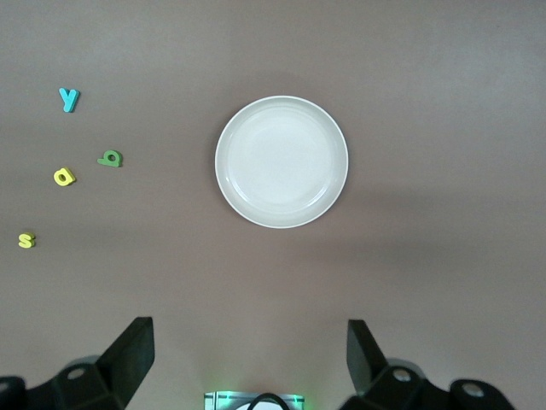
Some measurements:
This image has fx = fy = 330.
The along-axis distance from the fingertips to the beige plate at (281,161) works out to 357 millimetres.
The left/right gap between the gripper fingers and the beige plate at (281,161) measures 25 millimetres right.
